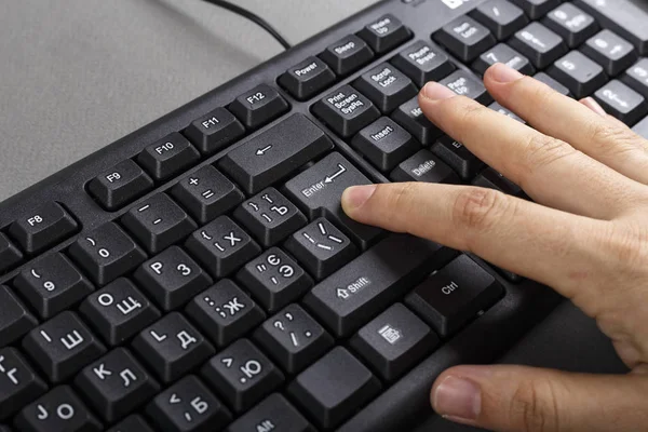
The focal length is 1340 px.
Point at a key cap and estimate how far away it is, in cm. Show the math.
Pixel: (373, 282)
Edge pixels: (316, 316), (437, 244)
Size in the image = sqrt((437 - 316)^2 + (316 - 244)^2) = 141 px
Actual size: about 4.1 cm
Distance from the camera = focal length * actual size / size in the image = 1340 * 4.1 / 141 = 39.0 cm
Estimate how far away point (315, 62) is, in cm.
43.8
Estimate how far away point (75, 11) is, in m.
0.49
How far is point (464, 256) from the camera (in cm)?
40.4
